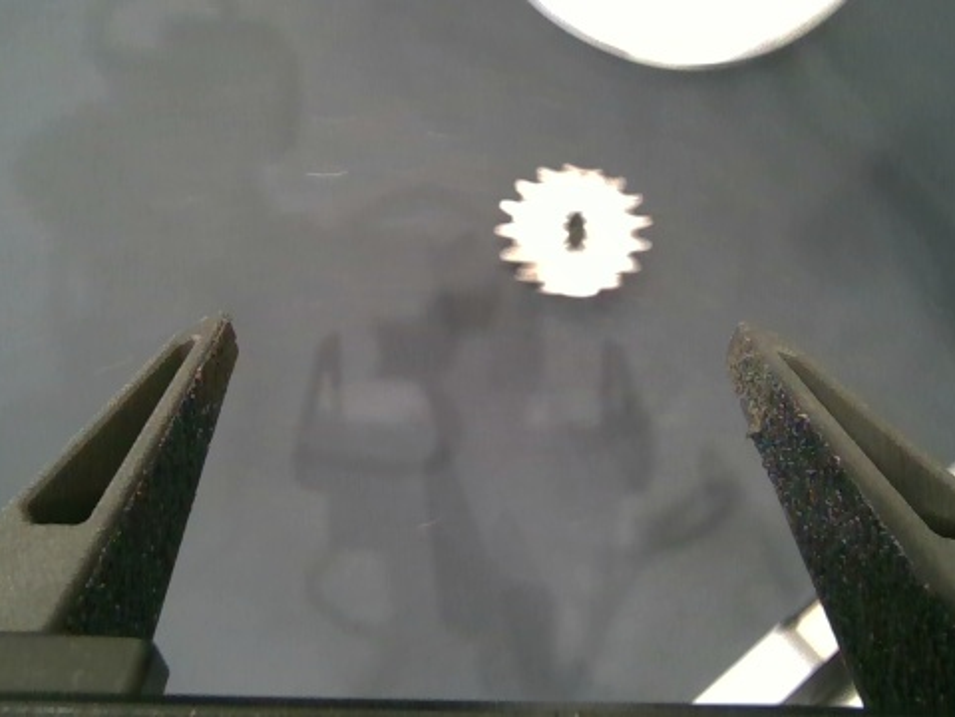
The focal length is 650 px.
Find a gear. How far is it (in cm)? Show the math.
Pixel: (572, 230)
Edge pixels: (565, 295), (581, 169)
Apparent size = √((581 − 565)² + (295 − 169)²) = 127 px
Physical size ≈ 4.3 cm
Depth = focal length × physical size / apparent size = 650 × 4.3 / 127 = 22.0 cm
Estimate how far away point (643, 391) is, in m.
0.245
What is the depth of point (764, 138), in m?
0.237
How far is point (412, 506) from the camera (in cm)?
24.8
